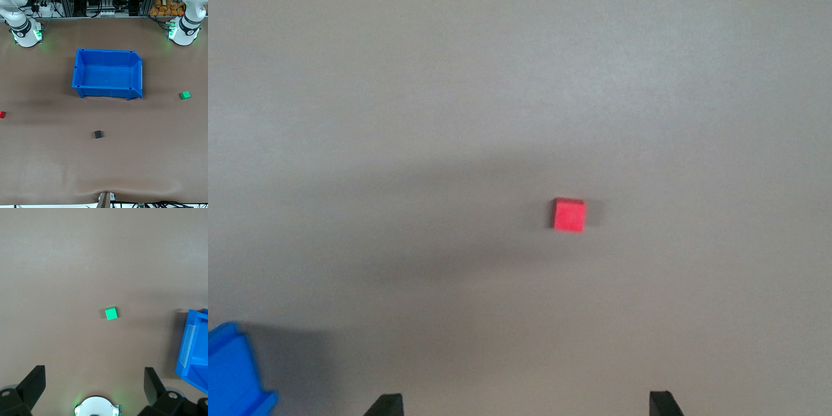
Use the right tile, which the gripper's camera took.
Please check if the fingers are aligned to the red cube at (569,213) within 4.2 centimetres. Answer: no
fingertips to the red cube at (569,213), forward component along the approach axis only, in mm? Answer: The red cube at (569,213) is 365 millimetres ahead.
